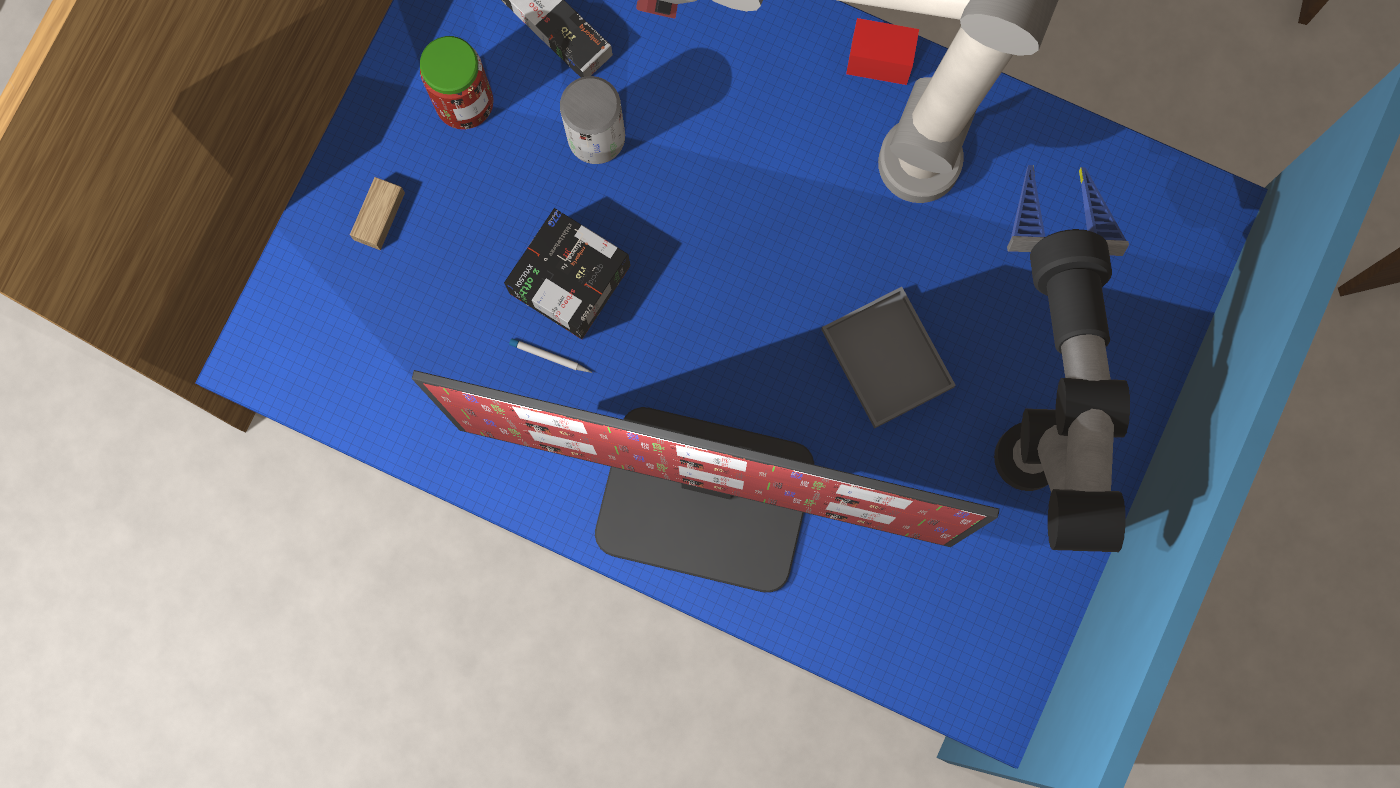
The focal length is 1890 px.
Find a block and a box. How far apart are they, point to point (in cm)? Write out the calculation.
Block: pixel (377, 213), depth ~ 211.9 cm
Box: pixel (567, 273), depth ~ 207.3 cm
Offset in the image plane ~ 22.8 cm
Depth offset = 211.9 - 207.3 = 4.6 cm
Distance = sqrt(offset in the image plane**2 + depth offset**2) = sqrt(22.8**2 + 4.6**2) = 23.3 cm
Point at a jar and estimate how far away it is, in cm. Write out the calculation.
Pixel: (456, 82)
Edges: (429, 94), (483, 70)
Apparent span = sqrt((483 - 429)**2 + (94 - 70)**2) = 59 px
Physical span ~ 6.4 cm
Distance from the camera = focal length * physical span / apparent span = 1890 * 6.4 / 59 = 205.0 cm
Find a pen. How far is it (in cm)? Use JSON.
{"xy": [547, 355], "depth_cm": 211.1}
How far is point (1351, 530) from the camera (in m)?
2.792
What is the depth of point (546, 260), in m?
2.076
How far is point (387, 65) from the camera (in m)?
2.175
